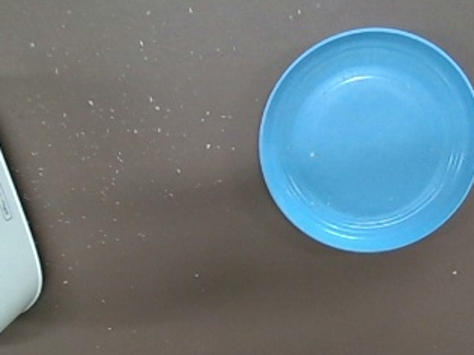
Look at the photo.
If you stood beside the camera facing the same way as the lens, which side is the round blue plate at pixel (372, 131) on, right or left?
=> right
Splitting the image down the middle and listing items per half, on which half's list, left or right, does the round blue plate at pixel (372, 131) appear?
=> right
